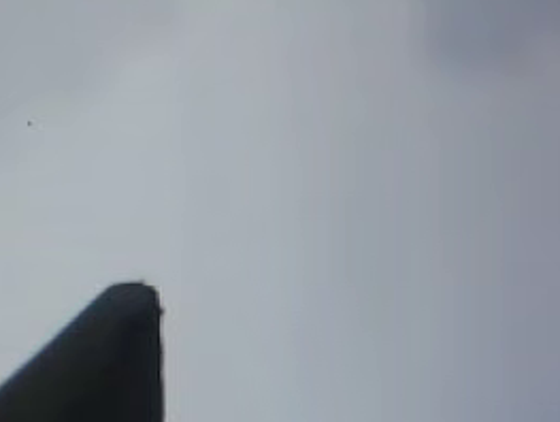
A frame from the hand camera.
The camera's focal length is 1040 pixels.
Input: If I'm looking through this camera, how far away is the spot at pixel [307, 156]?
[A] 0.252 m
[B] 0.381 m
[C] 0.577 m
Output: [A]
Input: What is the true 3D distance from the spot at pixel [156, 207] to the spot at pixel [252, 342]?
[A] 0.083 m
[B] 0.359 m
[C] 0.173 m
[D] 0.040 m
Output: [D]
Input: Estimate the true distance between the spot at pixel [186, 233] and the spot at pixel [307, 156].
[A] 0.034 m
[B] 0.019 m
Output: [A]
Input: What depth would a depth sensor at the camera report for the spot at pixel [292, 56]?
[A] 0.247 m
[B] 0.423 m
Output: [A]
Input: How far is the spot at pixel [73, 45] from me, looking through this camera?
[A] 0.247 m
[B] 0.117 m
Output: [A]
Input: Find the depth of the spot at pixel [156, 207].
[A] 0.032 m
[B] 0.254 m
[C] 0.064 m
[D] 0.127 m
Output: [B]
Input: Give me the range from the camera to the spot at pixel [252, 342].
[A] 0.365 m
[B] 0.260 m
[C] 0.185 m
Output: [B]
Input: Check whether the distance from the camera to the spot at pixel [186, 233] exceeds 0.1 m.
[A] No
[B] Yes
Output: [B]
